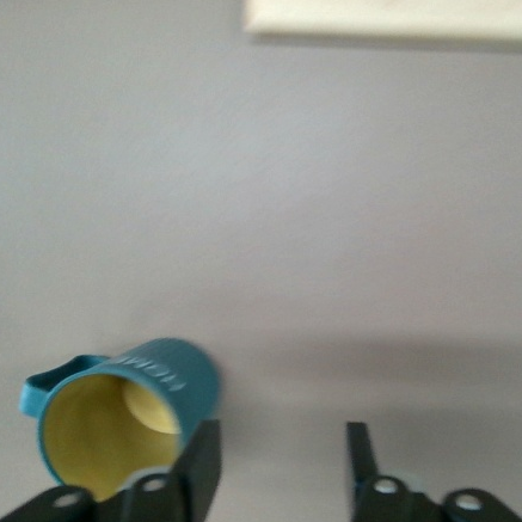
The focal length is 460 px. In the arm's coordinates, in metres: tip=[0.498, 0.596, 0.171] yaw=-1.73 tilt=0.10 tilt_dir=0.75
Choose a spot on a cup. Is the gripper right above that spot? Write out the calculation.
Cup: pixel (123, 411)
Where the gripper would land: (317, 347)
Error right in the picture ≈ -0.139 m
Error up in the picture ≈ -0.043 m
Picture right, in the arm's axes = (cos(yaw), sin(yaw)) = (cos(-1.73), sin(-1.73)) = (-0.159, -0.987)
Picture up, in the arm's axes = (-sin(yaw), cos(yaw)) = (0.987, -0.159)
Move = error right * picture right + error up * picture up = -0.139 * (-0.159, -0.987) + (-0.043) * (0.987, -0.159) = (-0.020, 0.144) m
New position = tip + move = (0.498, 0.596) + (-0.020, 0.144) = (0.478, 0.740) m
Length of the move = sqrt((-0.020)^2 + 0.144^2) = 0.145 m
Lined up (within 0.02 m)? 0.145 >= 0.02, so no
